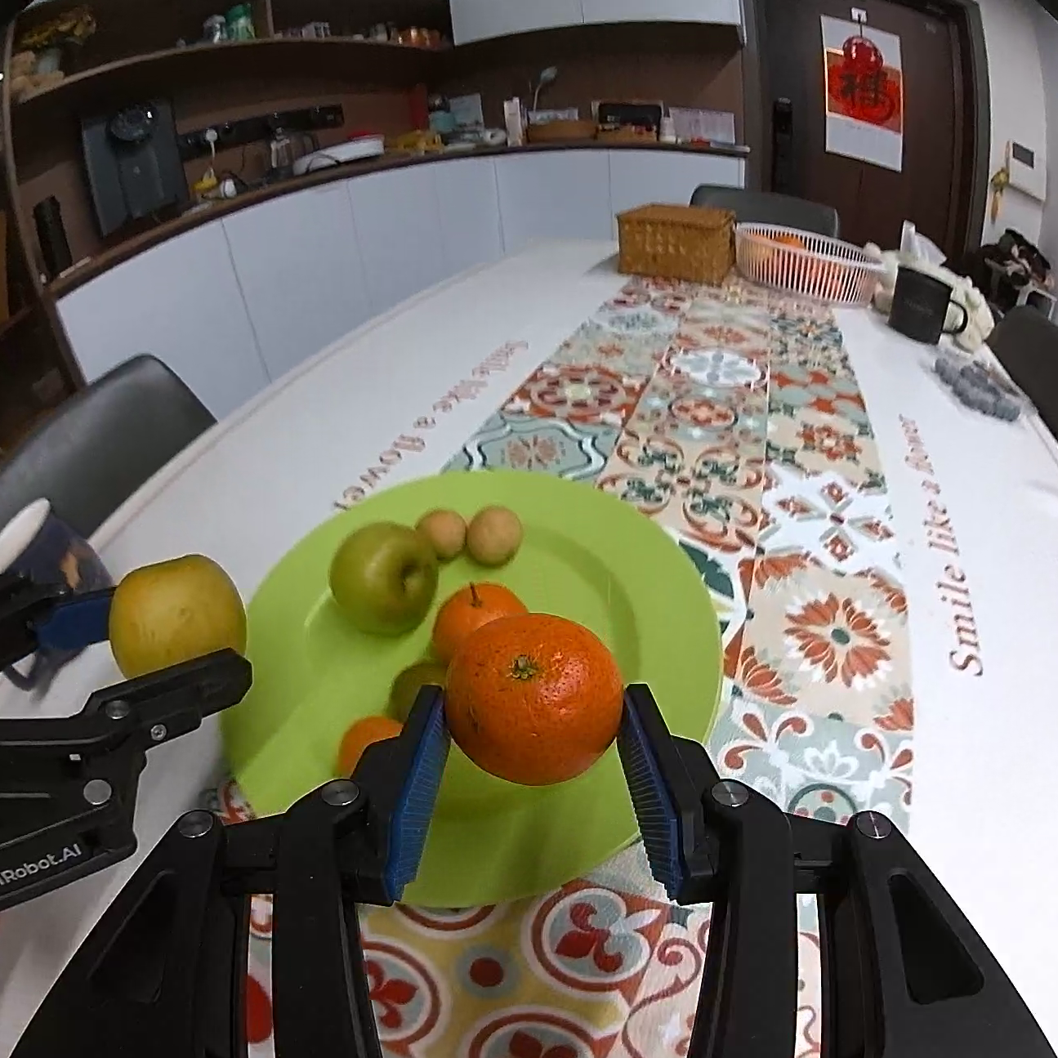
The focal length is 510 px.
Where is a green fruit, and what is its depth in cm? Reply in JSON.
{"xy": [383, 580], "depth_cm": 20.0}
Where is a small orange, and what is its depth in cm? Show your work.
Pixel: (483, 603)
Endpoints: (432, 638), (509, 590)
Span in pixels = sqrt((509 - 432)^2 + (638 - 590)^2) = 91 px
Physical span ≈ 3.6 cm
Depth = focal length * physical span / span in pixels = 510 * 3.6 / 91 = 20.2 cm
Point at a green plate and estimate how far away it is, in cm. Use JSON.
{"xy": [591, 562], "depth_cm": 23.9}
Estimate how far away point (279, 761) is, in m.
0.172
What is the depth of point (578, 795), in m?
0.160
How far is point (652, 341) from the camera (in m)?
0.456
